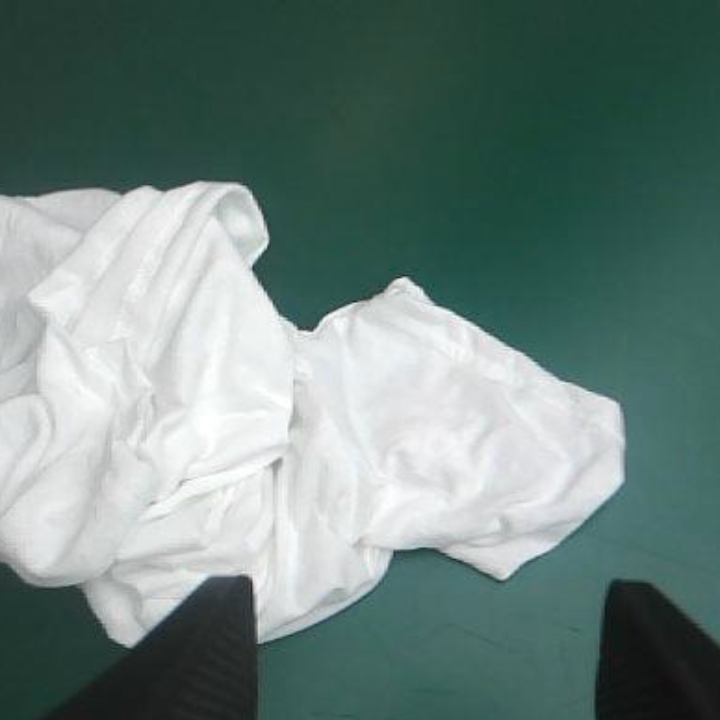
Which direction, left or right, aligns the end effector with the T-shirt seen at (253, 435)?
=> left
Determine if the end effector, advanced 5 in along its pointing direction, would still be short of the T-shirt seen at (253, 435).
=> yes
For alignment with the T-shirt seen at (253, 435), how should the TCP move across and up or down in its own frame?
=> left 3.0 in, down 3.5 in
